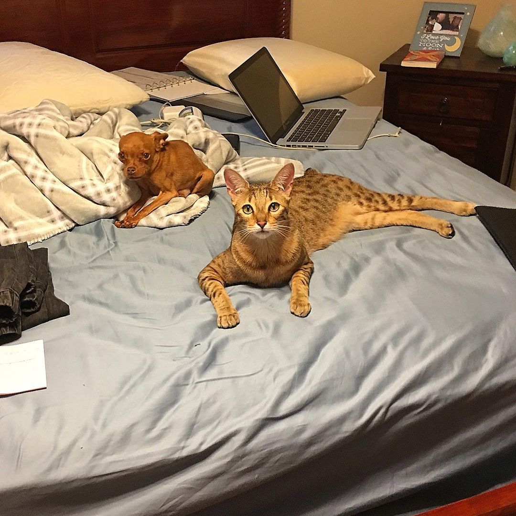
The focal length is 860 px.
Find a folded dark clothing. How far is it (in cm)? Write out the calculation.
Pixel: (46, 307)
Edges: (27, 328), (45, 249)
Size in pixels = sqrt((45 - 27)**2 + (328 - 249)**2) = 81 px
True size ~ 15.6 cm
Distance from the camera = focal length * true size / size in pixels = 860 * 15.6 / 81 = 165.6 cm
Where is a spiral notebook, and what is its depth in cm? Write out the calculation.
Pixel: (166, 84)
Edges: (112, 72), (225, 92)
Size in pixels = sqrt((225 - 112)**2 + (92 - 72)**2) = 115 px
True size ~ 34.2 cm
Distance from the camera = focal length * true size / size in pixels = 860 * 34.2 / 115 = 255.8 cm
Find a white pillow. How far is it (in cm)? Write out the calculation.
Pixel: (291, 60)
Edges: (187, 55), (373, 76)
Size in pixels = sqrt((373 - 187)**2 + (76 - 55)**2) = 187 px
True size ~ 55.7 cm
Distance from the camera = focal length * true size / size in pixels = 860 * 55.7 / 187 = 256.2 cm
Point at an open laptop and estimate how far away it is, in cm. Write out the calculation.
Pixel: (292, 113)
Edges: (228, 76), (363, 143)
Size in pixels = sqrt((363 - 228)**2 + (143 - 76)**2) = 151 px
True size ~ 41.0 cm
Distance from the camera = focal length * true size / size in pixels = 860 * 41.0 / 151 = 233.5 cm
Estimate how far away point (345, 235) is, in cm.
187.2
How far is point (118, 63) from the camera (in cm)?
269.5
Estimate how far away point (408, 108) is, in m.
2.722
